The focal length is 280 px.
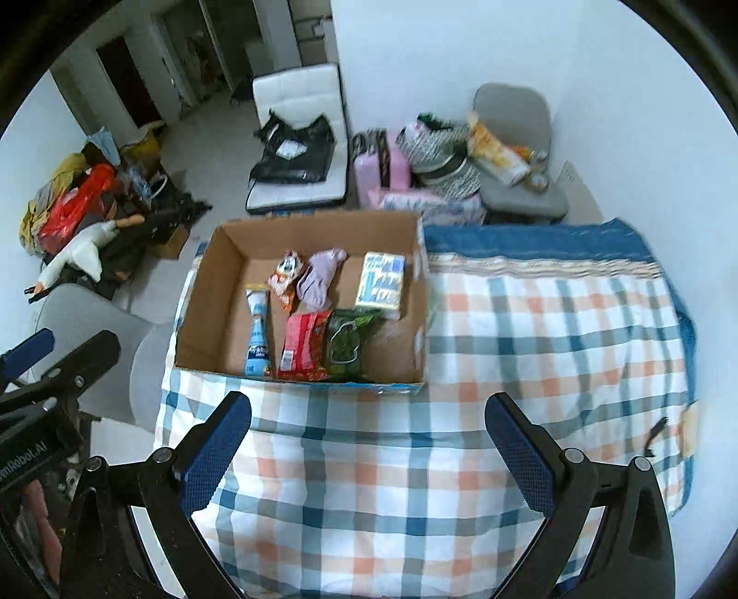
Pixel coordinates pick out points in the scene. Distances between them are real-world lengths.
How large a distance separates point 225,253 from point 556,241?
65.8cm

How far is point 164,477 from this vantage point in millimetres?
55

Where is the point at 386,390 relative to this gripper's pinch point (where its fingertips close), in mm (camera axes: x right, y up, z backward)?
(24, -65, -232)

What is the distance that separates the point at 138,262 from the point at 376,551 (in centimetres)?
224.5

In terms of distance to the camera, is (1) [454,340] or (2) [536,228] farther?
(2) [536,228]

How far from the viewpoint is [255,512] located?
0.322 meters

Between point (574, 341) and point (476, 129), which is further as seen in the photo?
point (476, 129)

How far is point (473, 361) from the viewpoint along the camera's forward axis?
0.410 m

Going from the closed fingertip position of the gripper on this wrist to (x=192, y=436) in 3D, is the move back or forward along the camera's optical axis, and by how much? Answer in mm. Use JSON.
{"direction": "back", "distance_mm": 54}

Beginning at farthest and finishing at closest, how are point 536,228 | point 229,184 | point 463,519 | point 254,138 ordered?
1. point 254,138
2. point 229,184
3. point 536,228
4. point 463,519

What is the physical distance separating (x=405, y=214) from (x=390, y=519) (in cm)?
44.6

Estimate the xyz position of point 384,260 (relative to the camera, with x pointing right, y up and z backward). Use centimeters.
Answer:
(2.7, 8.3, -44.0)

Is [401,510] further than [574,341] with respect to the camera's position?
No

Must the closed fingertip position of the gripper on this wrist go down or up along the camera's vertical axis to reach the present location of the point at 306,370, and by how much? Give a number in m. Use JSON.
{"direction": "down", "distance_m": 0.044}

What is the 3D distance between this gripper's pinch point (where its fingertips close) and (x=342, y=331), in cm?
27.4

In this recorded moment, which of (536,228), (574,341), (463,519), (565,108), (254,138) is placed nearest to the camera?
(463,519)

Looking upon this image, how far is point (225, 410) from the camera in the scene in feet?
0.300

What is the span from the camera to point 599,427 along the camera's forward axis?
1.126 ft

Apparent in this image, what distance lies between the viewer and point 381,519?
12.53 inches

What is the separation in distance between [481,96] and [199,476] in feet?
4.581

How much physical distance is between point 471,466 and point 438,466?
4.9cm

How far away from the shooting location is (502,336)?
42.3 centimetres

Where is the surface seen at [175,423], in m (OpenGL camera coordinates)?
(-0.341, -0.196, -0.393)

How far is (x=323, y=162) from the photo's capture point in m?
1.083

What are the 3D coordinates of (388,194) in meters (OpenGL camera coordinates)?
(0.086, 0.488, -1.099)

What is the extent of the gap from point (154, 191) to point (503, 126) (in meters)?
2.278

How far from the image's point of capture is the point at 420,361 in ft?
1.162
